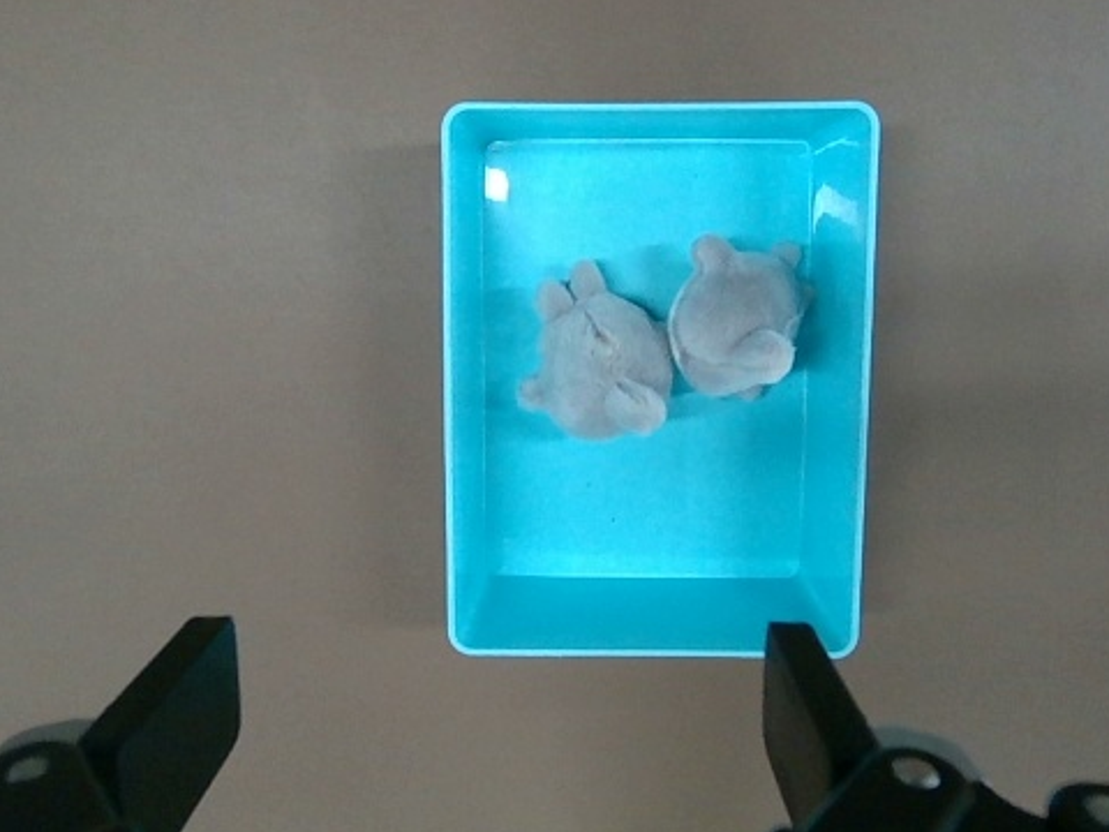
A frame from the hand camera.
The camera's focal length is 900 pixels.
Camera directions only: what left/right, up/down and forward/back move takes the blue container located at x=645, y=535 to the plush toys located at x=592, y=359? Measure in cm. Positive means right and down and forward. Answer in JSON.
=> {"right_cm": -4.1, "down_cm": -12.5, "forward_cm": -8.4}
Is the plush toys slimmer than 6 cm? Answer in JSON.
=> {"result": false}
